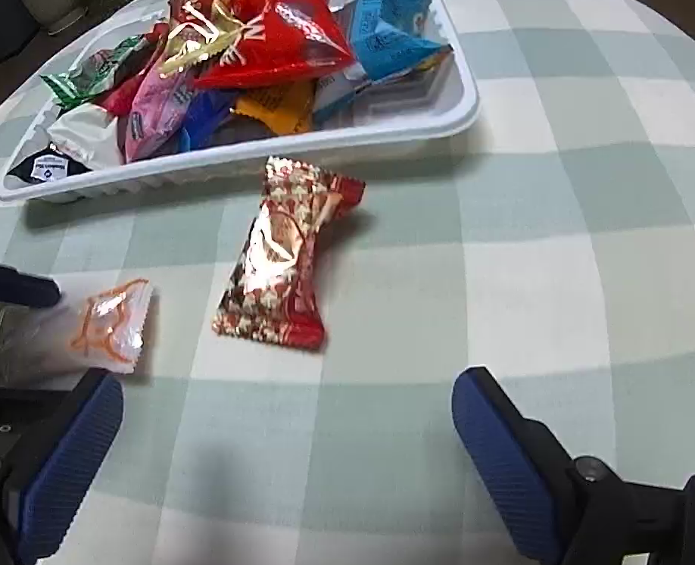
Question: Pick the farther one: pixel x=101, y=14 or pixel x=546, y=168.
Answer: pixel x=101, y=14

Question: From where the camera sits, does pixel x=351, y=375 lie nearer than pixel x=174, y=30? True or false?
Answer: True

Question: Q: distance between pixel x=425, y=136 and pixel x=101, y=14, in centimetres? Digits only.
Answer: 207.2

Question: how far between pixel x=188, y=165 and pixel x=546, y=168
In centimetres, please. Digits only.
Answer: 16.1

